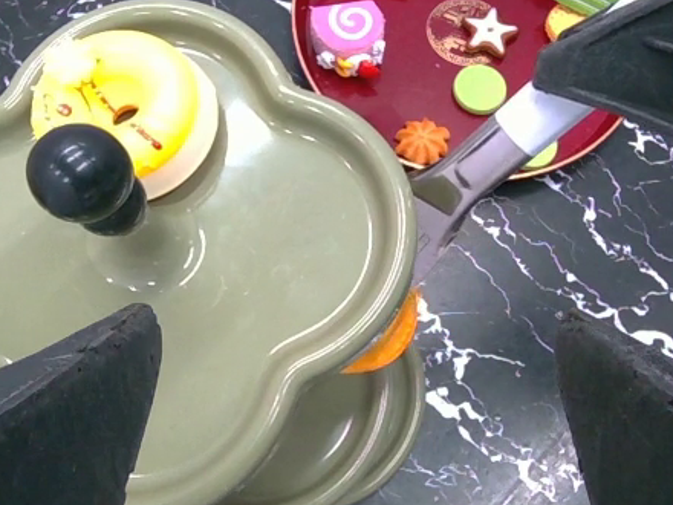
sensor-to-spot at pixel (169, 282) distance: 25 cm
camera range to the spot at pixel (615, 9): 20 cm
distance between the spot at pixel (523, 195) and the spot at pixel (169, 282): 35 cm
